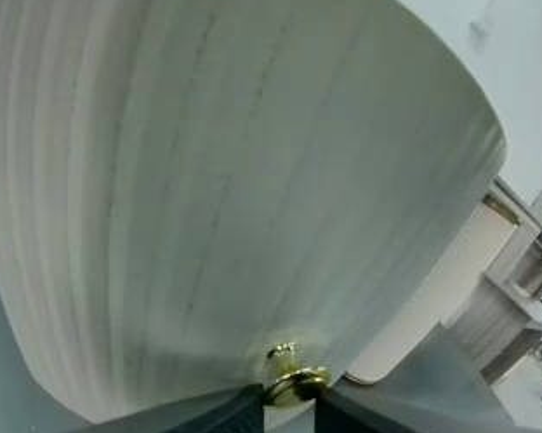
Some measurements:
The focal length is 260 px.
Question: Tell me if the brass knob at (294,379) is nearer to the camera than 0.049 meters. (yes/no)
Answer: no

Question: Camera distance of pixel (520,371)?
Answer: The depth is 1.675 meters.

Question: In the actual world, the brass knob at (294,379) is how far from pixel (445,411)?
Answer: 1.246 meters

